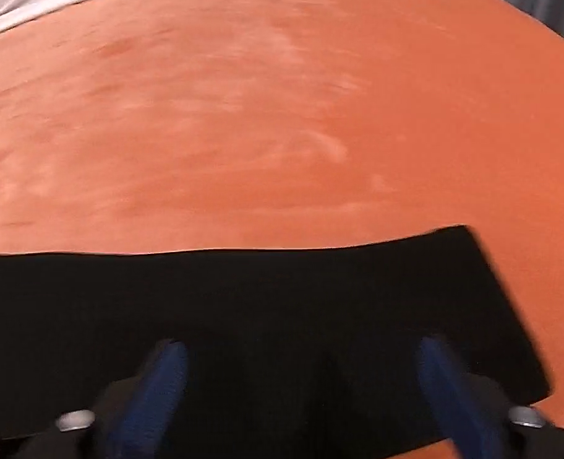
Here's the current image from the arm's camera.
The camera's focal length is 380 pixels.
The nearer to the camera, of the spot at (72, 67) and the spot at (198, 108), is the spot at (198, 108).
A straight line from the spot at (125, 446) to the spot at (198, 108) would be 34.1 centimeters long.
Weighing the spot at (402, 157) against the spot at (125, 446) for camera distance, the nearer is the spot at (125, 446).
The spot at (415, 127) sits 33.6 centimeters from the camera.
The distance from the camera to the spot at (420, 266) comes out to 22.8 centimeters.
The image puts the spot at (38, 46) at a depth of 56.1 centimeters.
